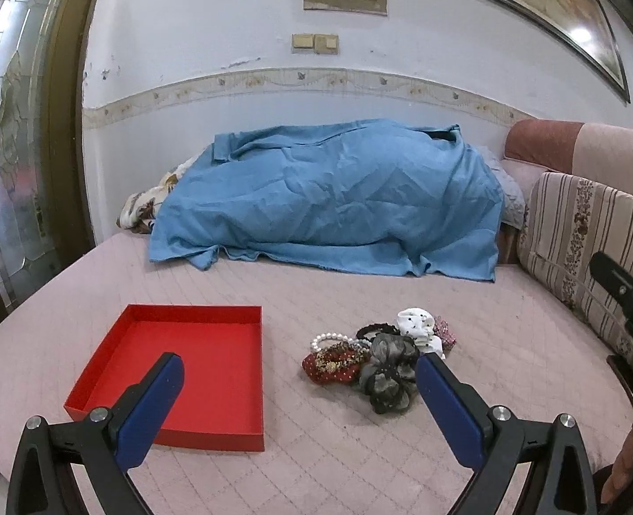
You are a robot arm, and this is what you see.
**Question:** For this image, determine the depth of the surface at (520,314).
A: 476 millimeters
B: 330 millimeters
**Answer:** A: 476 millimeters

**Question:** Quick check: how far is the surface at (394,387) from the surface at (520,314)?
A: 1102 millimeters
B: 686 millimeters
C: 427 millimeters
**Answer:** C: 427 millimeters

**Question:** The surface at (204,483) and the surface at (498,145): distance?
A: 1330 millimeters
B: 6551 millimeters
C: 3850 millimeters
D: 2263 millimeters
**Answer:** A: 1330 millimeters

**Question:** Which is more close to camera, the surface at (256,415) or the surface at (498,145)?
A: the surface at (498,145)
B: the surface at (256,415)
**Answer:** B: the surface at (256,415)

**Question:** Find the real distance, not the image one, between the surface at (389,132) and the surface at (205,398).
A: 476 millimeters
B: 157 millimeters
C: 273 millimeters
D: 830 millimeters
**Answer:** D: 830 millimeters

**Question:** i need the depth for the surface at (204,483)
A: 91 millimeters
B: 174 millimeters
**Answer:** B: 174 millimeters

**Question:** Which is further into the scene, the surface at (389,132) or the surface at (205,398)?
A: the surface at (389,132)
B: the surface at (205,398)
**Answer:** A: the surface at (389,132)

